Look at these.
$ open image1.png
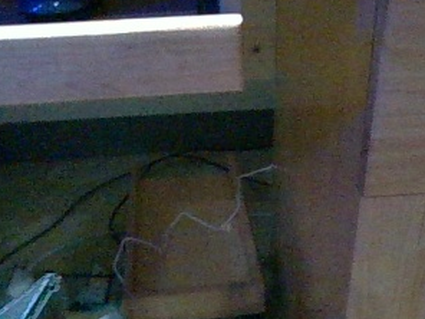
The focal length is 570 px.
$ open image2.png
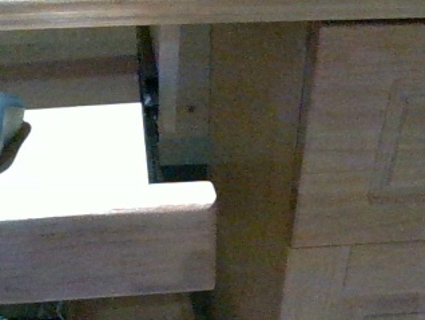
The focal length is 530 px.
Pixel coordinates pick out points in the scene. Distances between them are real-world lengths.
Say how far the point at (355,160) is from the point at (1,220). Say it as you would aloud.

thirty-one centimetres

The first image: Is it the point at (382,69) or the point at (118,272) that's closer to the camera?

the point at (382,69)

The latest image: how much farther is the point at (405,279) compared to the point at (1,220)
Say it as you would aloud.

thirty-one centimetres

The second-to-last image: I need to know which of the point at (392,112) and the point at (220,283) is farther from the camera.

the point at (220,283)

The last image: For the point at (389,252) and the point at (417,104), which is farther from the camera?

the point at (389,252)

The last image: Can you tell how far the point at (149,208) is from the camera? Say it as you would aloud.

twenty-two centimetres

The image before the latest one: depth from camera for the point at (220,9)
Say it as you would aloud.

thirty-nine centimetres

